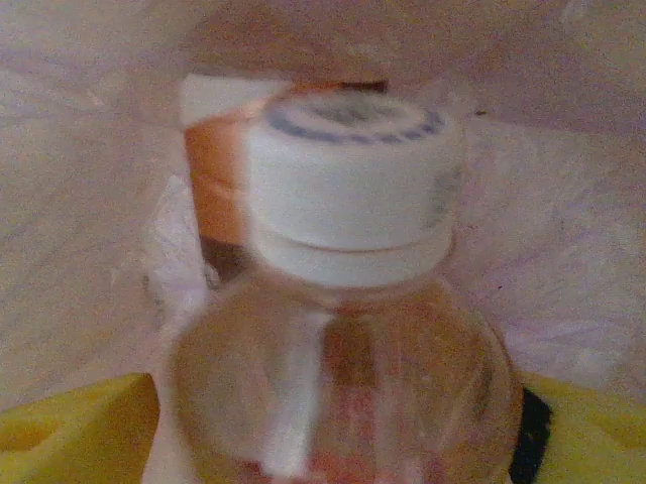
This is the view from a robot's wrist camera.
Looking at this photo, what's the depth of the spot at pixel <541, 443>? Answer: 74 mm
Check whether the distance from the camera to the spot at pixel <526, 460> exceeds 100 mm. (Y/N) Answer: N
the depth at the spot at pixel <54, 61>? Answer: 172 mm
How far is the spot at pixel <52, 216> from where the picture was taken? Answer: 197 mm
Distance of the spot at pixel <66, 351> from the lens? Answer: 223 mm
